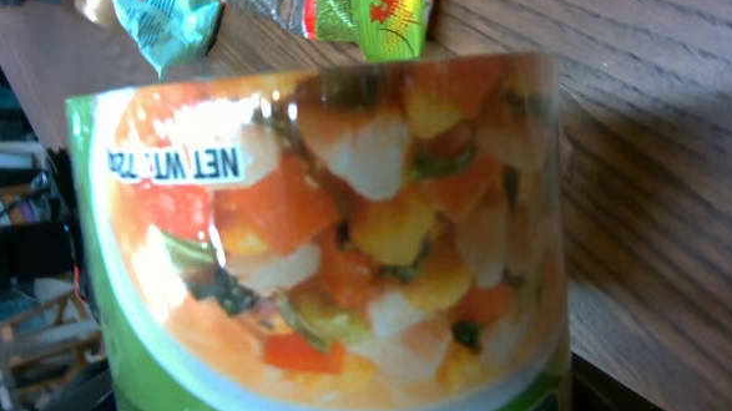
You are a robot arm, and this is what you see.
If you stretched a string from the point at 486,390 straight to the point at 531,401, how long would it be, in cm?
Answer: 0.9 cm
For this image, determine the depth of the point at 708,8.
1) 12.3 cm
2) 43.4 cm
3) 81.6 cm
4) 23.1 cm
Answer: 1) 12.3 cm
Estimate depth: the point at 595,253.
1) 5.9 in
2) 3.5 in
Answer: 1) 5.9 in
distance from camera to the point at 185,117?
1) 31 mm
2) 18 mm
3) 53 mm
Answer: 3) 53 mm
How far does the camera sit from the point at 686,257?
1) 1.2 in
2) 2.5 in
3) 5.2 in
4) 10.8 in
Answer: 3) 5.2 in
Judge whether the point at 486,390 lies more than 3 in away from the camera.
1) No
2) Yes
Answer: 1) No
